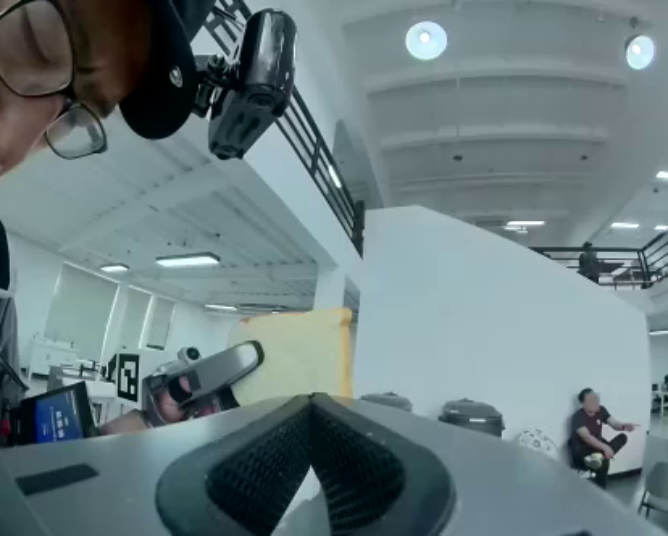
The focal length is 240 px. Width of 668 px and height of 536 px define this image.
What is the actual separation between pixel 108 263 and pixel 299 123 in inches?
177.04

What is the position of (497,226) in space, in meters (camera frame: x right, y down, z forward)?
(5.157, -1.296, 6.987)

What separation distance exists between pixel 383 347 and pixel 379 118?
15.896 ft

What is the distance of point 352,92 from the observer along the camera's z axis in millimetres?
3705

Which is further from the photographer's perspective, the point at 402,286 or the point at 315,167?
the point at 402,286

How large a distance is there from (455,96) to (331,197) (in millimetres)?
3867

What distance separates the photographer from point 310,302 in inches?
207.28

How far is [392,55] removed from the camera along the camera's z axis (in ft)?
12.110

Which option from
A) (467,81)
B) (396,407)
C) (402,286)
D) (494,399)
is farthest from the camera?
(467,81)

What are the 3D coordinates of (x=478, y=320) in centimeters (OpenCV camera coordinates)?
(179.5, 63.7, 279.8)

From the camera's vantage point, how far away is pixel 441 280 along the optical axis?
313.5 cm

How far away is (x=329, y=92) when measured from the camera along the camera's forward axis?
10.290ft

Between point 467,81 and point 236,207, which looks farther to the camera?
point 467,81

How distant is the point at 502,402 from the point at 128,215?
4.514 meters

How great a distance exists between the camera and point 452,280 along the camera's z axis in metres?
3.086

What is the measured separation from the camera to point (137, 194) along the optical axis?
1.876 m

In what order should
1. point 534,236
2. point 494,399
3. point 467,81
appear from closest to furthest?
point 494,399 → point 467,81 → point 534,236

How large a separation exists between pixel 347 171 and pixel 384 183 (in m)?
1.007

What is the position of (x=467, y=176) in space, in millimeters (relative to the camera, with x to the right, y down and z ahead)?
(3634, -2465, 6090)

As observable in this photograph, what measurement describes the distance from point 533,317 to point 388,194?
4691 millimetres

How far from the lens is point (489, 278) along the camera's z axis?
2920 mm

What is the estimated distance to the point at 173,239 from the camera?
2838mm

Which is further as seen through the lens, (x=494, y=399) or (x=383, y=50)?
(x=383, y=50)
